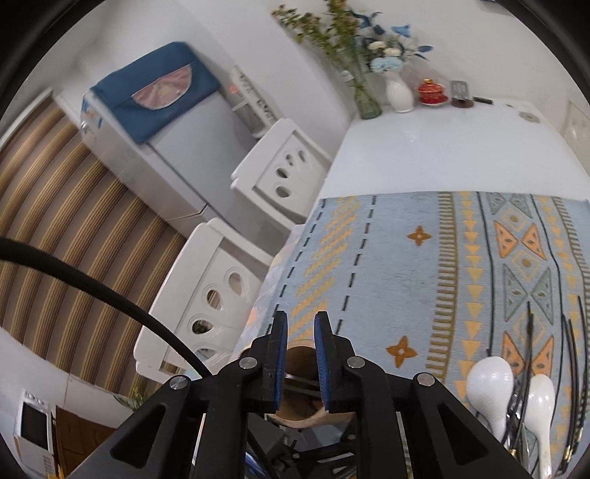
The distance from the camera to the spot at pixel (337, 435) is 23.7cm.
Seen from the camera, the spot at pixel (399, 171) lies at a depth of 46.6cm.
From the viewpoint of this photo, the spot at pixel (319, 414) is 16.5cm away.
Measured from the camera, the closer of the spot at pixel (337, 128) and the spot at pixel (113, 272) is the spot at pixel (337, 128).
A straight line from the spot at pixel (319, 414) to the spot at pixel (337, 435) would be 12.8cm long.
